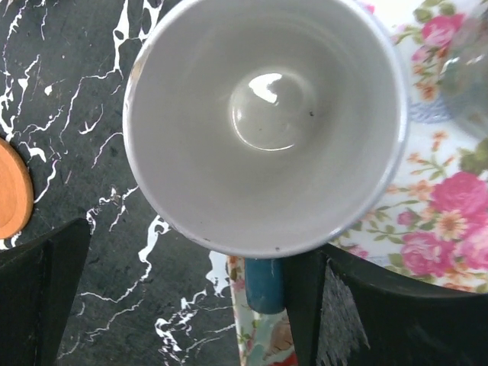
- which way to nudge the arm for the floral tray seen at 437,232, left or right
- Right
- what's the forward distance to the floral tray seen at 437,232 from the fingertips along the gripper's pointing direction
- Approx. 1.3cm
